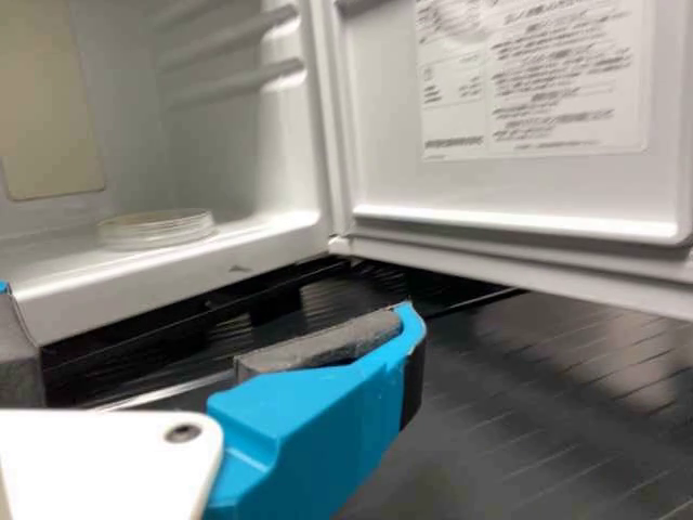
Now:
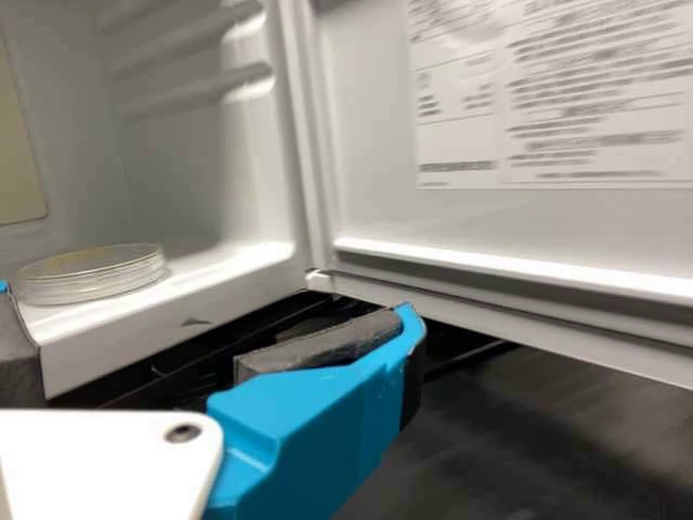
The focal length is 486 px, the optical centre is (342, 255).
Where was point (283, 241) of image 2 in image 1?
[309, 209]
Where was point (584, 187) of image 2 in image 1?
[546, 155]
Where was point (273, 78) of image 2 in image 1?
[305, 72]
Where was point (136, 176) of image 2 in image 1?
[180, 157]
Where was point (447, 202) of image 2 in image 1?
[446, 171]
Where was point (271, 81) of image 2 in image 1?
[303, 74]
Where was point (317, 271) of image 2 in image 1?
[338, 237]
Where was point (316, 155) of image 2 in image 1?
[340, 136]
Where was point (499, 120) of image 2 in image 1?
[486, 105]
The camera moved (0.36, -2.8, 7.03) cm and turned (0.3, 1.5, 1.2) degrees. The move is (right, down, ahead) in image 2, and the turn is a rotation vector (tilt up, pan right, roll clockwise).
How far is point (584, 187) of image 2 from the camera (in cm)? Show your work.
In image 1: (546, 155)
Lens distortion: small
Without the rotation = (546, 155) rotated by (-0.3, -1.5, -1.2) degrees = (529, 155)
Shift in x = 529 - 584 = -55 px
Pixels from centre = 529 - 342 = 187 px
Depth = (focal length × move right - pixels from centre × move ahead) / shift = (486 × 0.36 - 187 × 7.03) / (-55) = (174.96 - 1314.61) / (-55) = -1139.65 / (-55) = 20.7 cm
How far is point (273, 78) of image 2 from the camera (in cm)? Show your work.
In image 1: (305, 72)
Lens distortion: small
Without the rotation = (305, 72) rotated by (-0.3, -1.5, -1.2) degrees = (288, 75)
Shift in x = 288 - 273 = 15 px
Pixels from centre = 288 - 342 = -54 px
Depth = (focal length × move right - pixels from centre × move ahead) / shift = (486 × 0.36 - (-54) × 7.03) / 15 = (174.96 - (-379.62)) / 15 = 554.58 / 15 = 37.0 cm
